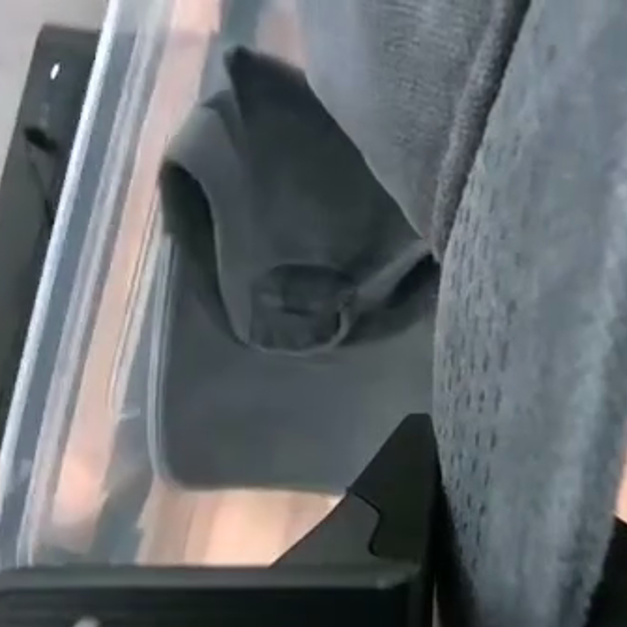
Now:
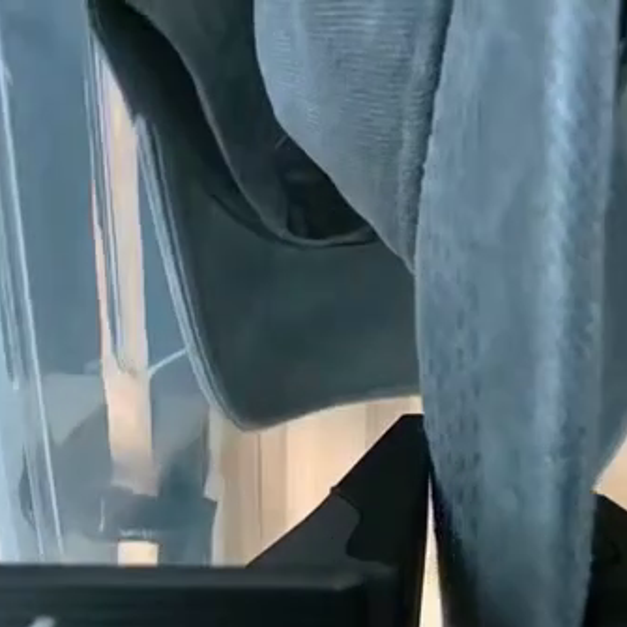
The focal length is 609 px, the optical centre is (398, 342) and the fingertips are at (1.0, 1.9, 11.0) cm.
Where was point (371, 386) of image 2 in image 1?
[304, 477]
